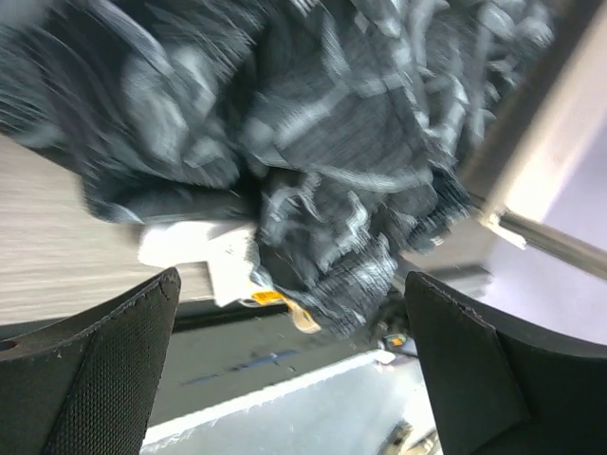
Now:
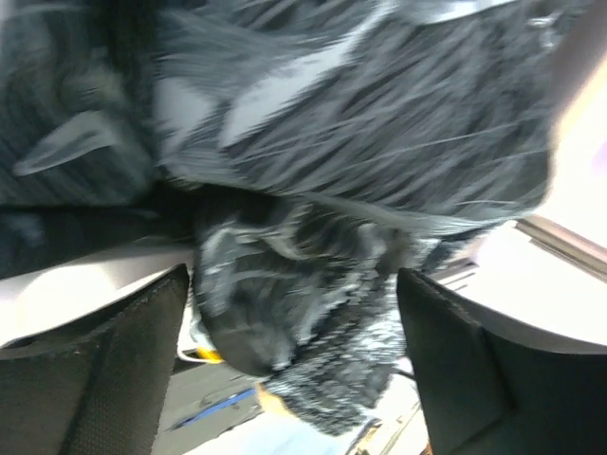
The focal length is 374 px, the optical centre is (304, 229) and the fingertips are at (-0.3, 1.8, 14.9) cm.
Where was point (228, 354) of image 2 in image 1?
[278, 277]
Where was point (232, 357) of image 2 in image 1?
[281, 279]
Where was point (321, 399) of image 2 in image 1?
[335, 309]
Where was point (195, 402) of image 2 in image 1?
[247, 352]
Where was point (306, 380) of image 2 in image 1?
[326, 296]
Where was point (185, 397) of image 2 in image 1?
[239, 346]
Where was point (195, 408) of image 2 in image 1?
[247, 357]
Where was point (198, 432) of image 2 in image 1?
[249, 380]
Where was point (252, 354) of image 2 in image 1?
[294, 275]
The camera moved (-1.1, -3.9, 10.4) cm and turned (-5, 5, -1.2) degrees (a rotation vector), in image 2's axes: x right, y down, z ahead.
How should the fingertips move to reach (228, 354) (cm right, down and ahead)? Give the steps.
Same point in image 1: (278, 277)
Lens distortion: small
With the camera's turn undone = (278, 277) rotated by (5, -5, 1.2) degrees = (245, 244)
Disparity in y = 244 - 354 = -110 px
Pixels from centre = 244 - 229 = 15 px
Depth = (focal length * move down - pixels from centre * move ahead) / disparity = (374 * (-3.9) - 15 * 10.4) / (-110) = (-1458.6 - 156) / (-110) = -1614.6 / (-110) = 14.7 cm
Right of the camera = (x - centre x) * depth / focal length = (228 - 304) * 14.7 / 374 = -3.0 cm
Down from the camera = (y - centre y) * depth / focal length = (354 - 229) * 14.7 / 374 = 4.9 cm
Offset = (right, down, depth) - fingertips = (-3.0, 4.9, 14.7) - (-0.3, 1.8, 14.9) = (-2.7, 3.1, -0.2) cm
Between the fingers? no
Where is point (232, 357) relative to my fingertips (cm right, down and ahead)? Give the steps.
Same point in image 1: (281, 279)
Lens distortion: small
With the camera's turn undone = (281, 279) rotated by (5, -5, 1.2) degrees = (248, 246)
Disparity in y = 246 - 357 = -111 px
Pixels from centre = 246 - 229 = 17 px
Depth = (focal length * move down - pixels from centre * move ahead) / disparity = (374 * (-3.9) - 17 * 10.4) / (-111) = (-1458.6 - 176.8) / (-111) = -1635.4 / (-111) = 14.7 cm
Right of the camera = (x - centre x) * depth / focal length = (232 - 304) * 14.7 / 374 = -2.8 cm
Down from the camera = (y - centre y) * depth / focal length = (357 - 229) * 14.7 / 374 = 5.0 cm
Offset = (right, down, depth) - fingertips = (-2.8, 5.0, 14.7) - (-0.3, 1.8, 14.9) = (-2.5, 3.2, -0.2) cm
Between the fingers? no
